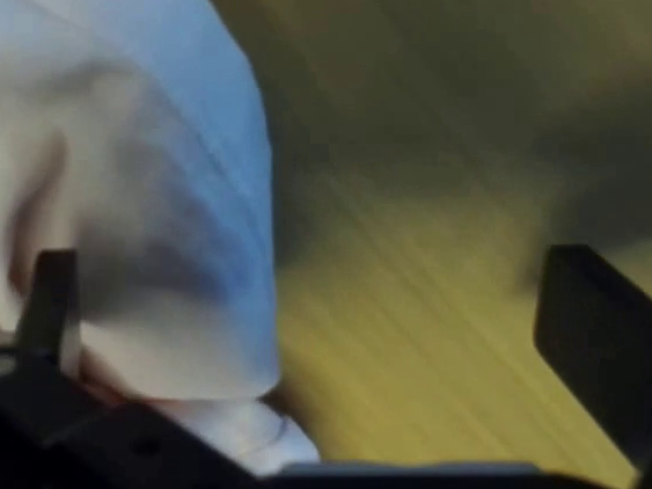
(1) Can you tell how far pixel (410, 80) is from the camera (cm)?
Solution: Somewhere near 16.2 cm.
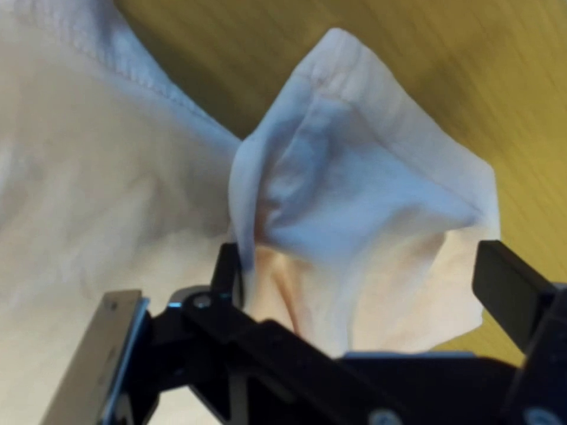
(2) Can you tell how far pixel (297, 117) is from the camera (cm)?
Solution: Somewhere near 14.6 cm.
